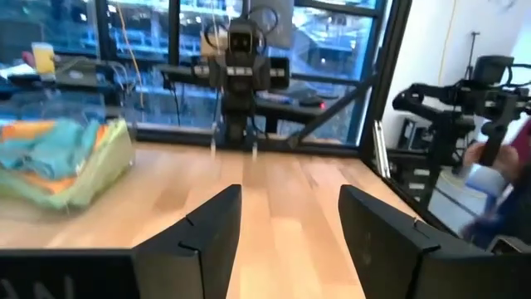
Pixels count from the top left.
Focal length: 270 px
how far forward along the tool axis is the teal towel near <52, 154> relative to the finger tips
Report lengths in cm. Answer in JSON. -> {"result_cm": 26.9}
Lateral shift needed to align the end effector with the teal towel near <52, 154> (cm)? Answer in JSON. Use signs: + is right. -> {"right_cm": -32.8}
